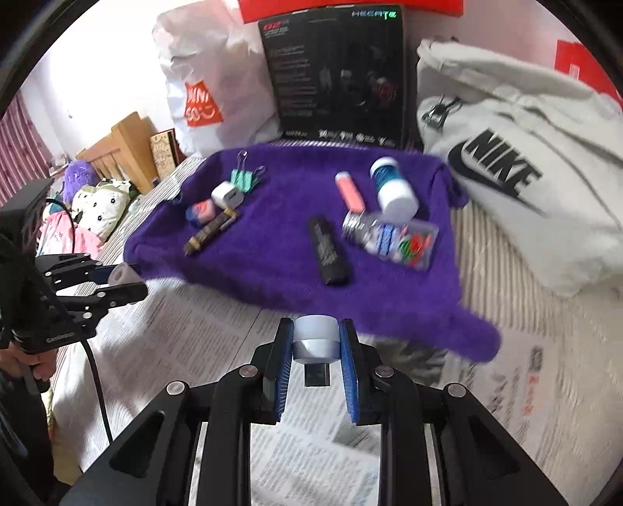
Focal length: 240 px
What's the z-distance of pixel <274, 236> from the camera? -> I'd say 24.4 cm.
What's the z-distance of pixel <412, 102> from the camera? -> I'd say 25.9 cm.
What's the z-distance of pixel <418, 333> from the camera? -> I'd say 15.4 cm.
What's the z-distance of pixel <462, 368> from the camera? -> I'd say 14.4 cm.
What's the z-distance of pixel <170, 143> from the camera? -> I'd say 60.3 cm.
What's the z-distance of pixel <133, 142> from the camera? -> I'd say 58.1 cm.
